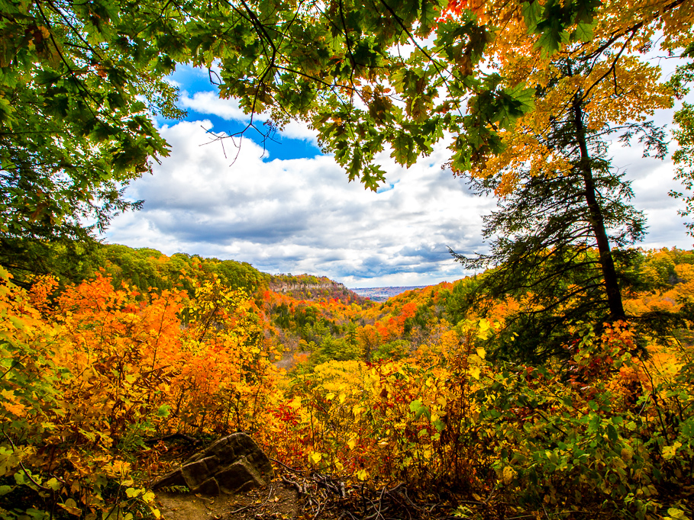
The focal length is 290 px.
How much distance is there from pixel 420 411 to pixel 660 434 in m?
1.66

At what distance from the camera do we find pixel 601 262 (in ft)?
22.7

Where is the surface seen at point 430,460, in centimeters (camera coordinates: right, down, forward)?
(74, 180, 265)

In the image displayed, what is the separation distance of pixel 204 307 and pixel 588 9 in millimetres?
7046

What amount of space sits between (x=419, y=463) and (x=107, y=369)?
9.83 ft

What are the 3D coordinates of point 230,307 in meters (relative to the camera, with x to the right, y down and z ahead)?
(-2.66, 1.09, 6.57)

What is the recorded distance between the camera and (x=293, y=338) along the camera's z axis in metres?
63.1

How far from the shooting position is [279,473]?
346 cm

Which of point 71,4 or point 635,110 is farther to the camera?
point 635,110

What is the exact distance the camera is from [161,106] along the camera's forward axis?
5977 millimetres

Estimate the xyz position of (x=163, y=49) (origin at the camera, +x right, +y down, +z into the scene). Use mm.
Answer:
(-1374, -1574, 2160)

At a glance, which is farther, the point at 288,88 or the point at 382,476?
the point at 382,476

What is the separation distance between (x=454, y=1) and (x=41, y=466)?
4.85 m

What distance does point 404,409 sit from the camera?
298cm

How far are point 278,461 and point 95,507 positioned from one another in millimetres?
2069

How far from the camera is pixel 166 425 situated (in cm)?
400

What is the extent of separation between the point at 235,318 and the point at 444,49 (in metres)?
6.43

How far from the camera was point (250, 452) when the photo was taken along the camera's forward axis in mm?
3606

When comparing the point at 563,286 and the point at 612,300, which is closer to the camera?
the point at 612,300

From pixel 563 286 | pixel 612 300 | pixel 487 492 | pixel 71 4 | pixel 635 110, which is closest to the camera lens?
pixel 71 4

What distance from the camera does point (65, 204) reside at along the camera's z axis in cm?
358

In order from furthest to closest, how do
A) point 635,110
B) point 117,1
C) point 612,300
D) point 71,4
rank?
point 612,300, point 635,110, point 117,1, point 71,4

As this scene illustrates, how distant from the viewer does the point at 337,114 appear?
2346mm
